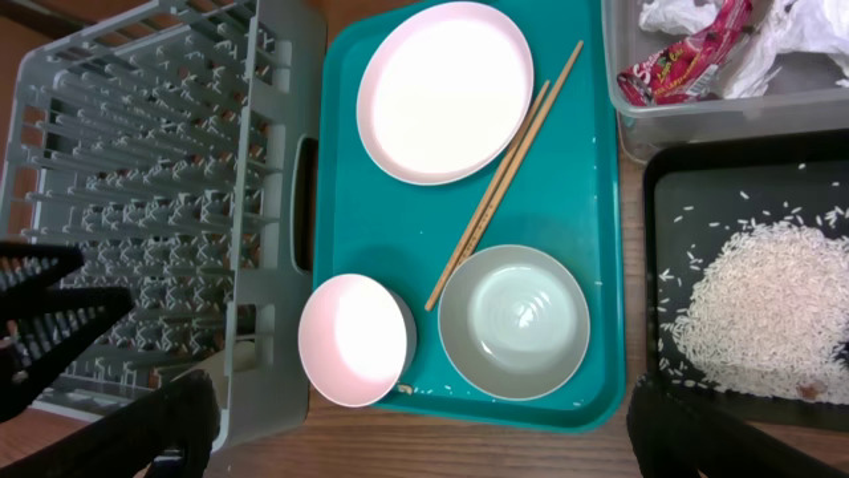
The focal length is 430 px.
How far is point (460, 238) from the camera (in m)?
0.41
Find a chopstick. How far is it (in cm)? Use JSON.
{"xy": [499, 185], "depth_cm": 40.2}
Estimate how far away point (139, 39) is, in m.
0.58
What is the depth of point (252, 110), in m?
0.43
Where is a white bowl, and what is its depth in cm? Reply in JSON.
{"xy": [358, 324], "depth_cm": 44.4}
